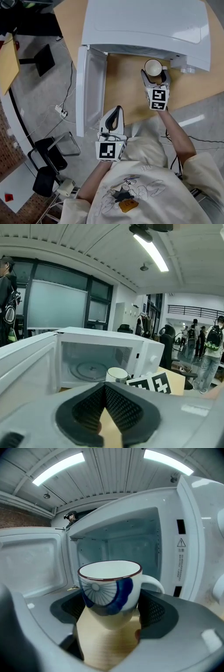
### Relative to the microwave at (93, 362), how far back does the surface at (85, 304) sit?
I'd say 202.5 centimetres.

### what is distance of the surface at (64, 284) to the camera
Close to 204.6 centimetres.

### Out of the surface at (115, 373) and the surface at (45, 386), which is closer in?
That would be the surface at (45, 386).

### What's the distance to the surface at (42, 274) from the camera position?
Somewhere near 158.0 centimetres.

